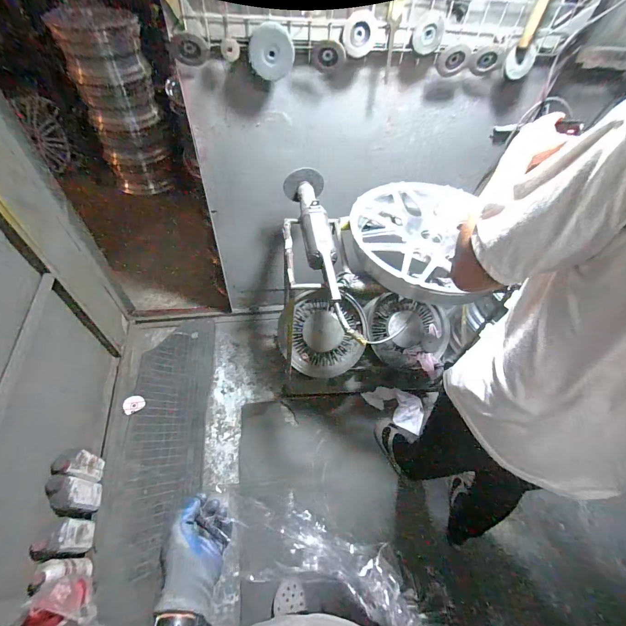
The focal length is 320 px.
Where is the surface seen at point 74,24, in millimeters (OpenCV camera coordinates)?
(-1136, -1360, 1560)

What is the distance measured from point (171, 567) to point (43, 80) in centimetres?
246.4

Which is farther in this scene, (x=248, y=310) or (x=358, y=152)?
(x=248, y=310)

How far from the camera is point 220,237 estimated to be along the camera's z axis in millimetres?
1256

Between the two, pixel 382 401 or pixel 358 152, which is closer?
pixel 358 152

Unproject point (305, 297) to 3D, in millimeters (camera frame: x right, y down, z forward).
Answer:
(-34, -58, 1293)

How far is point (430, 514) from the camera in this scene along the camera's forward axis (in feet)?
3.71

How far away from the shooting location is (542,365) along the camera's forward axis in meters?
0.49

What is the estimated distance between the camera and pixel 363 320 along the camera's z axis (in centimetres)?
119.6

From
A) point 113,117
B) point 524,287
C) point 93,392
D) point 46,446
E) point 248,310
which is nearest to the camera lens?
point 524,287

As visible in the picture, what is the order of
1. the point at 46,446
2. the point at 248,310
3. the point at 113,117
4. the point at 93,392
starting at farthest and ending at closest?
the point at 113,117 > the point at 248,310 > the point at 93,392 > the point at 46,446

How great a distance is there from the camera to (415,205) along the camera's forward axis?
1041 mm

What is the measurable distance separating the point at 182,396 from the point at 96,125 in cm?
157.5

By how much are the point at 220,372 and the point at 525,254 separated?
4.162 ft

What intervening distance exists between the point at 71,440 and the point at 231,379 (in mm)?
597

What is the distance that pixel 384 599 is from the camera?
59.2 centimetres

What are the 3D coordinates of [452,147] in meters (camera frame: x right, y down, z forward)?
(0.481, -0.569, 1.139)

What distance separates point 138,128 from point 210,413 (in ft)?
5.54

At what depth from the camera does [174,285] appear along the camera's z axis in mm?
1958

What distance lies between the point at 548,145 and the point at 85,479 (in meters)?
1.46

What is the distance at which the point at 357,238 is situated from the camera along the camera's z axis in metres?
0.91

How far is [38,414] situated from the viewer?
3.014 feet

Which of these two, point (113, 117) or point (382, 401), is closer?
point (382, 401)
